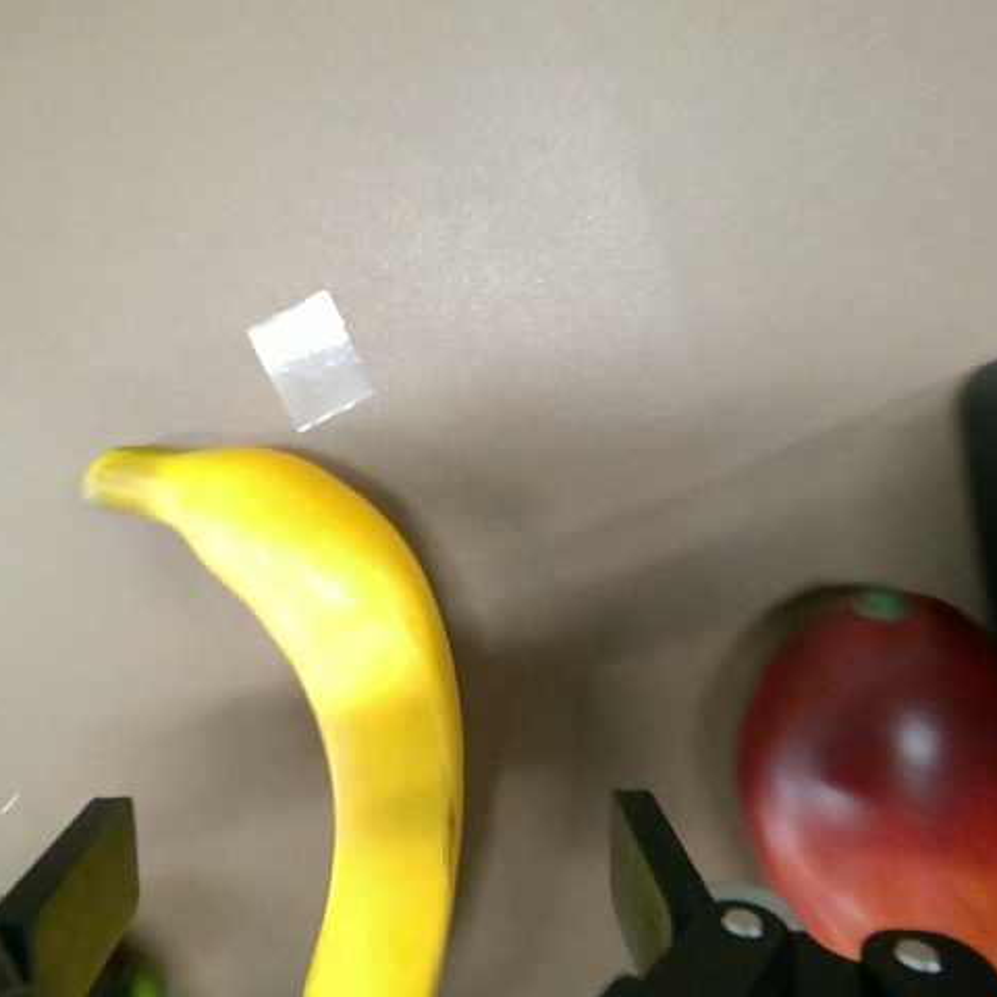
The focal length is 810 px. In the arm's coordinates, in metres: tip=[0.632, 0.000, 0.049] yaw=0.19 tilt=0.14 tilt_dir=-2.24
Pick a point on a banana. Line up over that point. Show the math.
Banana: pixel (362, 684)
Going straight down, the gripper lands at: (394, 758)
Offset right in the picture ~ -0.007 m
Offset up in the picture ~ 0.017 m
Picture right, in the arm's axes = (cos(yaw), sin(yaw)) = (cos(0.19), sin(0.19)) = (0.982, 0.189)
Picture up, in the arm's axes = (-sin(yaw), cos(yaw)) = (-0.189, 0.982)
Move = offset right * picture right + offset up * picture up = -0.007 * (0.982, 0.189) + 0.017 * (-0.189, 0.982) = (-0.010, 0.015) m
New position = tip + move = (0.632, 0.000) + (-0.010, 0.015) = (0.622, 0.015) m
Length of the move = sqrt((-0.010)**2 + 0.015**2) = 0.018 m
Lined up to begin with (within 0.02 m)? 0.018 < 0.02, so yes
